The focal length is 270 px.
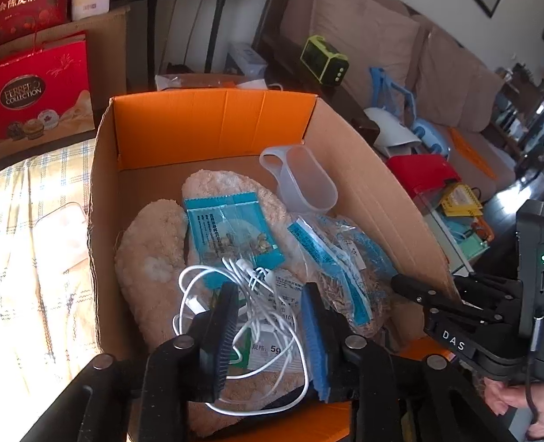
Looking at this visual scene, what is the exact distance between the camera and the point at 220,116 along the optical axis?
0.918 feet

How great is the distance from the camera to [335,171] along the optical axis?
0.310m

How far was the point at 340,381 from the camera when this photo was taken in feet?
0.206

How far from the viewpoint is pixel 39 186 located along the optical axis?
23.0 centimetres

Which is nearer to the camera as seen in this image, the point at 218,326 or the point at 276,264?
the point at 218,326

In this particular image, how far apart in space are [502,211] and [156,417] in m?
2.787

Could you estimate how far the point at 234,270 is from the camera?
0.634 feet

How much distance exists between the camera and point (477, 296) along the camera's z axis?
203 mm

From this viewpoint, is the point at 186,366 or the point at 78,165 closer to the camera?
the point at 186,366

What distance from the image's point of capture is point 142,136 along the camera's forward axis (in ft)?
0.830

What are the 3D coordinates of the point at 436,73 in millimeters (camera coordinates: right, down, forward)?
(843, -755, 1062)

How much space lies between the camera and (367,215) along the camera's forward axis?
0.280 metres

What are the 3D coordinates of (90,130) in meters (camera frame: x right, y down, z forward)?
(-0.441, -0.221, 0.532)

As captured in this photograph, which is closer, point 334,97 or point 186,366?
point 186,366

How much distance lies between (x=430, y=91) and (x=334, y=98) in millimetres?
923

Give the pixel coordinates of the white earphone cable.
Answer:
[253, 291]

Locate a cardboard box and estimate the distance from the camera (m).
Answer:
(209, 123), 0.280 m

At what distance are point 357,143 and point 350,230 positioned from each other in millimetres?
98

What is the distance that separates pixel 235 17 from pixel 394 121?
28.33 inches

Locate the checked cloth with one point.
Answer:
(6,255)
